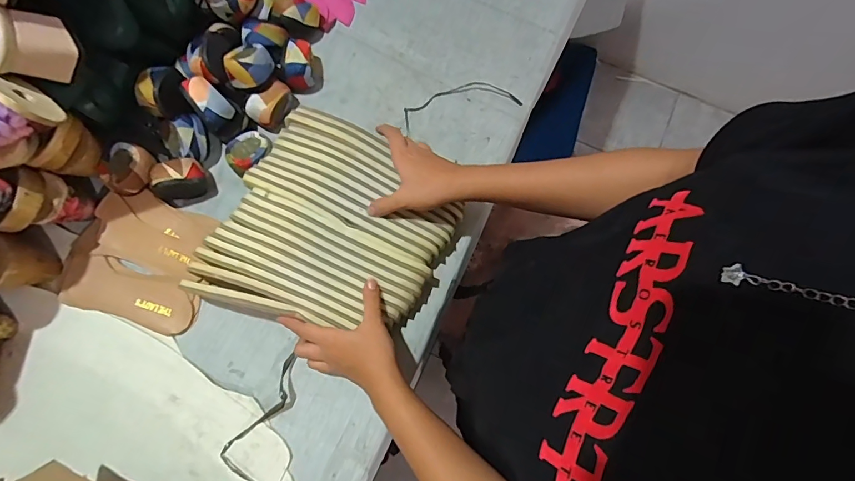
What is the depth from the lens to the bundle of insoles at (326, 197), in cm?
50.9
